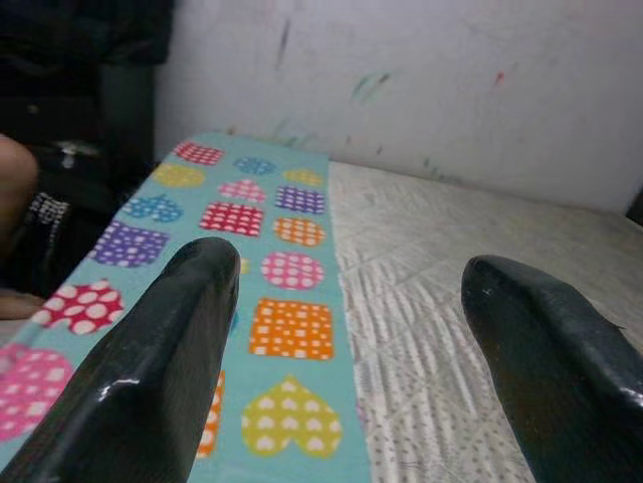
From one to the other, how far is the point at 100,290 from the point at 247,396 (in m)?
0.293

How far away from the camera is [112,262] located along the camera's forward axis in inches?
26.91

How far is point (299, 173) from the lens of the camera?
47.67 inches

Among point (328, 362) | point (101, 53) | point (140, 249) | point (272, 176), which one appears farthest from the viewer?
point (272, 176)

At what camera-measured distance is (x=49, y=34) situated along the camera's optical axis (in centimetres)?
86.8

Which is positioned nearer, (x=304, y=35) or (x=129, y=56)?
(x=129, y=56)

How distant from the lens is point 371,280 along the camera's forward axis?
0.816 m

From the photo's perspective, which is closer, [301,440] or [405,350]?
[301,440]

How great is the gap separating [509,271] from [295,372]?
0.526 metres

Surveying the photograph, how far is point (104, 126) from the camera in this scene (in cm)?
99.4

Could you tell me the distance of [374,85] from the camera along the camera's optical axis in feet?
4.335

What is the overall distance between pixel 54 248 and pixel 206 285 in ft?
3.802

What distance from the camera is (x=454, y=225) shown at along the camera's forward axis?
114.8 centimetres

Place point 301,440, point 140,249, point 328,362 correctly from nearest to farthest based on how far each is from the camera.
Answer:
point 301,440, point 328,362, point 140,249

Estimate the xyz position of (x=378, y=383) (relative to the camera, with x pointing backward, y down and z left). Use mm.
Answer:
(-589, 203, -73)

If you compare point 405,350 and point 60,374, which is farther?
point 405,350

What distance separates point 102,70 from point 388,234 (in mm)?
762

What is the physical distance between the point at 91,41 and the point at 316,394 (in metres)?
0.872

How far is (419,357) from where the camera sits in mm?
655

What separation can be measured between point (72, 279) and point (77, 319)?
0.299ft

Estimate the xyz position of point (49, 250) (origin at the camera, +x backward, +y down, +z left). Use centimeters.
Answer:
(-102.1, 1.8, 69.9)

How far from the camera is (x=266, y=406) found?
517 mm

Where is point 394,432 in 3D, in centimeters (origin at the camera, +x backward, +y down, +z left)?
(-52.6, 24.3, -8.6)
